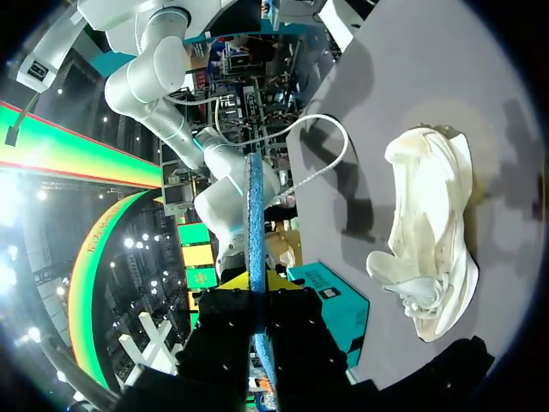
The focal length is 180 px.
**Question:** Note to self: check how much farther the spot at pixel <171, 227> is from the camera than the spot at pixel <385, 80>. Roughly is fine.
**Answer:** 21 ft.

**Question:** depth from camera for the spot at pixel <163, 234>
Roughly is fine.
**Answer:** 21 ft.

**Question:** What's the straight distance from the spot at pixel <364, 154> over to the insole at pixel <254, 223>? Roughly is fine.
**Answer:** 1 ft.

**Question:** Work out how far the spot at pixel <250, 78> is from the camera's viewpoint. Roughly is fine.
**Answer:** 7 ft.

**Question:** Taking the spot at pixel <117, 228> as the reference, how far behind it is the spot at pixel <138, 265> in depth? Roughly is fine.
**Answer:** 4 ft.

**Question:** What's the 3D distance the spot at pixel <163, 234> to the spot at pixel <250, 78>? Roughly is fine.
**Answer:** 21 ft.

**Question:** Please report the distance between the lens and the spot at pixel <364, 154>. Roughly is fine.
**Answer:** 1 ft.

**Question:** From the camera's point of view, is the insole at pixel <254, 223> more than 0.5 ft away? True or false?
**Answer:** False.

